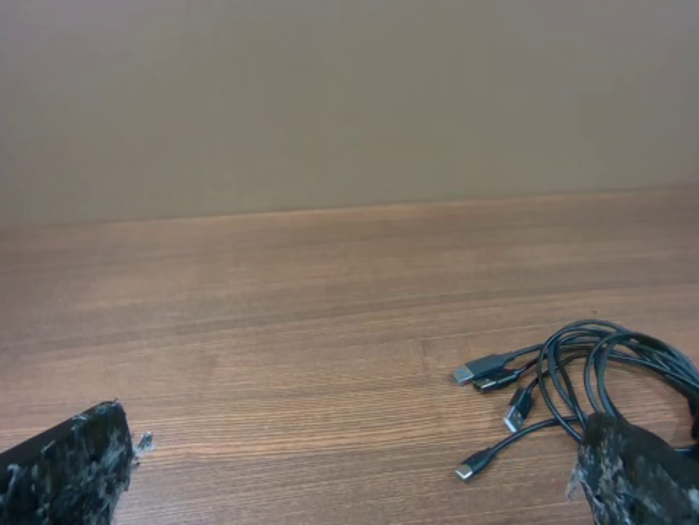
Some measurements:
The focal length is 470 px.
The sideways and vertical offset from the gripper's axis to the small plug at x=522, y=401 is 4.3 inches right and 5.9 inches down.
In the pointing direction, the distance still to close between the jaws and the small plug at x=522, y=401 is 6.9 inches.
